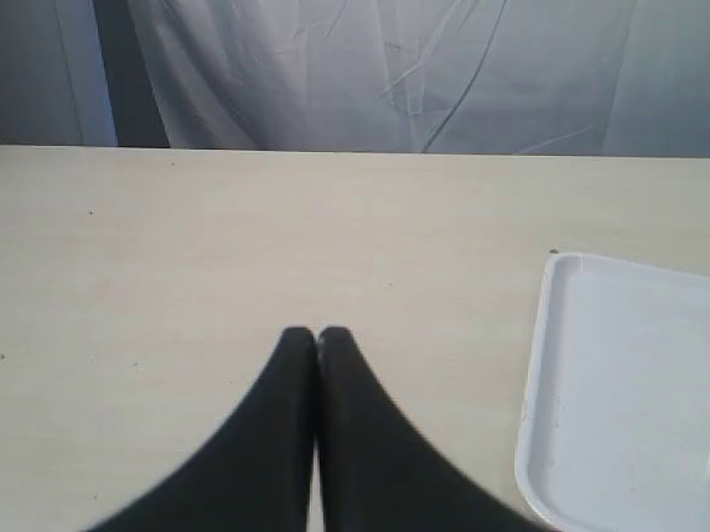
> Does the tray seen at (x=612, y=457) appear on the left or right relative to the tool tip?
right
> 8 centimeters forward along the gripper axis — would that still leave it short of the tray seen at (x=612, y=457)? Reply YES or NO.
YES
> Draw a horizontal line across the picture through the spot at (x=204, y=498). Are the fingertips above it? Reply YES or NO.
YES
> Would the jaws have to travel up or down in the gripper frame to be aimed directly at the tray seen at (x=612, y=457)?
down
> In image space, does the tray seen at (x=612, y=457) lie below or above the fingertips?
below
